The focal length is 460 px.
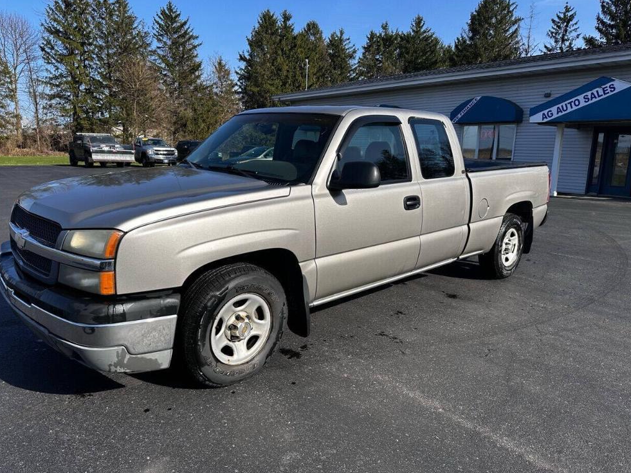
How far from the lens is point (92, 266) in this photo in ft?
8.20

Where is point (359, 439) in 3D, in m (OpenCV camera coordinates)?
(0.25, 1.14, 2.61)

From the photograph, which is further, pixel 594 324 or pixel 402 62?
pixel 402 62

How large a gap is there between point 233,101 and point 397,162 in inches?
2011

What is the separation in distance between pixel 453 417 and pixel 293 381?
1.07 m

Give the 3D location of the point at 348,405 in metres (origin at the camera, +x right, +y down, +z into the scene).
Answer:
(0.21, 1.07, 2.93)

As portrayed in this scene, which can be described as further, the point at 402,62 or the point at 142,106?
the point at 402,62

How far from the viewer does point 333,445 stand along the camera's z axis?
255 centimetres

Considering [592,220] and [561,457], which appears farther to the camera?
[592,220]

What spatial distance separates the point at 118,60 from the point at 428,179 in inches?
2074

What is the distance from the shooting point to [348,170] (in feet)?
11.0

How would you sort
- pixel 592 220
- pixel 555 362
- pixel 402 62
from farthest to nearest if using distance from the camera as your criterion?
pixel 402 62, pixel 592 220, pixel 555 362

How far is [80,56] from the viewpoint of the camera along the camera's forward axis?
47.9 m

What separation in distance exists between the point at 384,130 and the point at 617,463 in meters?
2.86

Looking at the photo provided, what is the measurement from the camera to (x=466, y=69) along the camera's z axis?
20130 millimetres

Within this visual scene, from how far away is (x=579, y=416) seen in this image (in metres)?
2.89

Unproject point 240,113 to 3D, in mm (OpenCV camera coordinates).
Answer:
(-771, -1273, 4804)

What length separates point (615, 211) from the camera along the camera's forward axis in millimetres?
13055

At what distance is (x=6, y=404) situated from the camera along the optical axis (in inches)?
111

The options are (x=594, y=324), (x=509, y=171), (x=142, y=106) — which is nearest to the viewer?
(x=594, y=324)

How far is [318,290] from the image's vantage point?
3487 mm

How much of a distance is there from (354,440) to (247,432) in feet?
1.98

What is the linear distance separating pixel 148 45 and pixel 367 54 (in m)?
27.9
